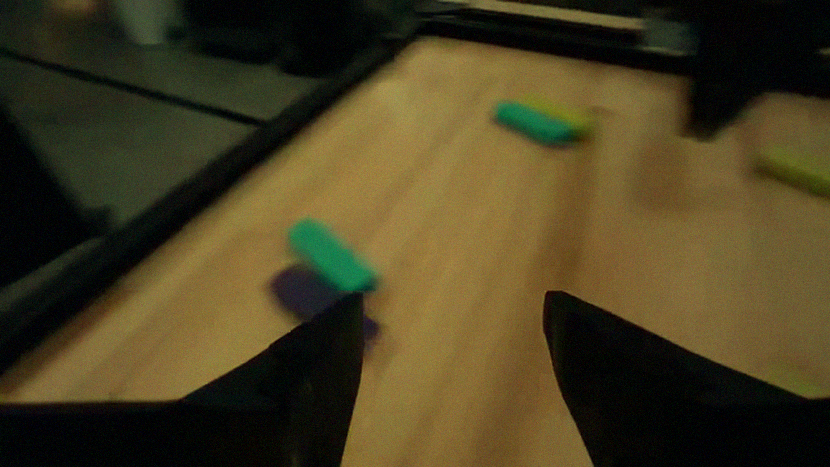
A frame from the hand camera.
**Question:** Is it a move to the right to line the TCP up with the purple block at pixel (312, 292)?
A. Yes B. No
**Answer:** B

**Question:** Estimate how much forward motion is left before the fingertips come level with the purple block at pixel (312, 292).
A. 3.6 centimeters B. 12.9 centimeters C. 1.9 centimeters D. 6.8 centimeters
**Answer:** B

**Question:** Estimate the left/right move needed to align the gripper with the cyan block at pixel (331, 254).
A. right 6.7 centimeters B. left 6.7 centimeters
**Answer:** B

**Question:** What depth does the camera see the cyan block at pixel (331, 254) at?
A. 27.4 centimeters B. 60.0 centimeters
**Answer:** A

